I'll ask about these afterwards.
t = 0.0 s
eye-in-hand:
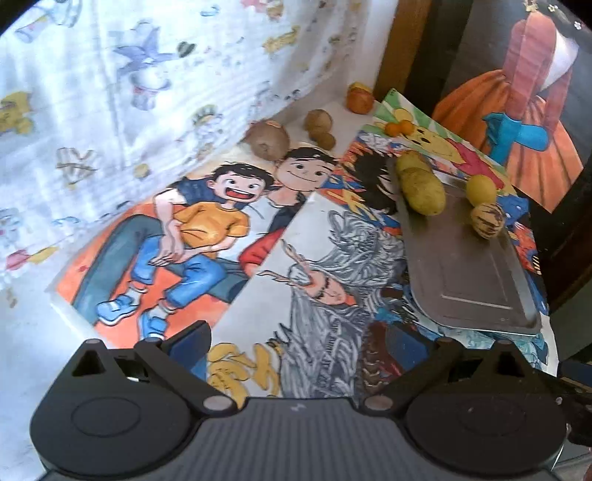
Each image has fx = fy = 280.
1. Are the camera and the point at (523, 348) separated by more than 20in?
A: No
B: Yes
A
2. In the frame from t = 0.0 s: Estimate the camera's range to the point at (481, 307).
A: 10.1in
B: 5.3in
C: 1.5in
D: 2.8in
A
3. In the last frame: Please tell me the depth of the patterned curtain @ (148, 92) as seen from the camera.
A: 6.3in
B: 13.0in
A
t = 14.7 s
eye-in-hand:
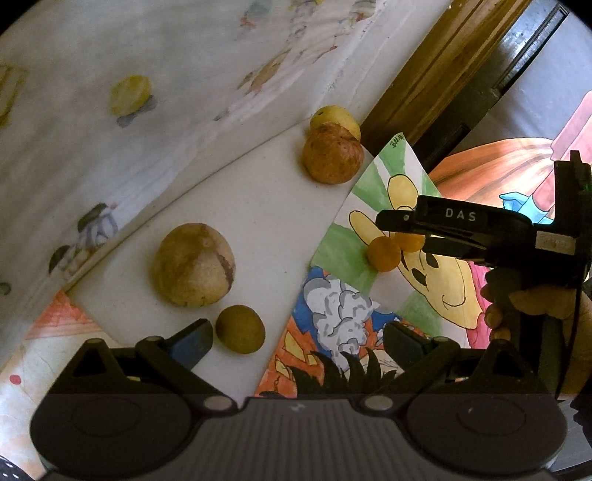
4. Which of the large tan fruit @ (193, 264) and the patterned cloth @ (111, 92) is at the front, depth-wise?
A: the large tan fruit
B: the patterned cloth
B
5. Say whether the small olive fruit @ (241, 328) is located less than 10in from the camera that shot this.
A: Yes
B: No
A
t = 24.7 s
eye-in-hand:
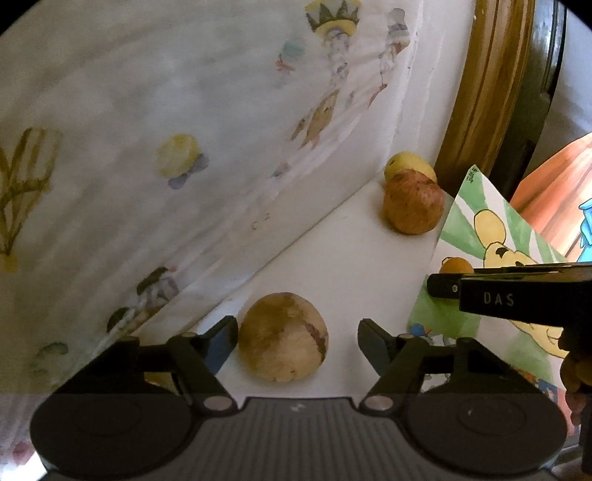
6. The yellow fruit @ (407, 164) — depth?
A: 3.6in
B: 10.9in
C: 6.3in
B
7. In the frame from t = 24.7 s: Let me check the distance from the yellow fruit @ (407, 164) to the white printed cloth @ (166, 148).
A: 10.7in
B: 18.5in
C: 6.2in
A
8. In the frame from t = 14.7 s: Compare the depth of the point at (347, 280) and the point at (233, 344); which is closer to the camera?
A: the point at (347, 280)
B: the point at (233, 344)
B
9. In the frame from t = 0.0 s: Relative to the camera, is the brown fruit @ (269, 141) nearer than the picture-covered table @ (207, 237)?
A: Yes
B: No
B
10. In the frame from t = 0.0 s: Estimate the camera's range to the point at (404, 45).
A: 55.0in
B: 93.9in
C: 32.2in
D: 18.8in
D
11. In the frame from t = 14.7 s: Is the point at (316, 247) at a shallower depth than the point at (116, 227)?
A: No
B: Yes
A
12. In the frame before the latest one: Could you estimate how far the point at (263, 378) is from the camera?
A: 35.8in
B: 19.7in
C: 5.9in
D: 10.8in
C
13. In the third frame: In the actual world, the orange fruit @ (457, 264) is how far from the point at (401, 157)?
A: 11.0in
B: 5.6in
B
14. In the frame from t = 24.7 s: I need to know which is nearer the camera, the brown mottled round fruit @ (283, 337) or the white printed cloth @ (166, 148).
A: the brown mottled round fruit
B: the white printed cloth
B
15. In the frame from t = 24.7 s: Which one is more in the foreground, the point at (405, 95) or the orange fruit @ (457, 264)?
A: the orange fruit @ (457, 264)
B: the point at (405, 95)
A
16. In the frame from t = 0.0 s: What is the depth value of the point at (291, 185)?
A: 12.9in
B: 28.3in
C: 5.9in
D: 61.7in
A
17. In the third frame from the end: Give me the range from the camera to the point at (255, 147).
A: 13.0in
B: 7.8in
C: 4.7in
A
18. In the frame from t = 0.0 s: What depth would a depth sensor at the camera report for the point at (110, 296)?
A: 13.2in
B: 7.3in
B
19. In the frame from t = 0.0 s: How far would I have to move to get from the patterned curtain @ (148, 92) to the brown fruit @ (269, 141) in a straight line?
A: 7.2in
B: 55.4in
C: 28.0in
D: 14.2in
A
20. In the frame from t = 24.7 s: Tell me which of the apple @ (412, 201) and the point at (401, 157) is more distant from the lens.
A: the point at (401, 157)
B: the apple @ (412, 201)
A
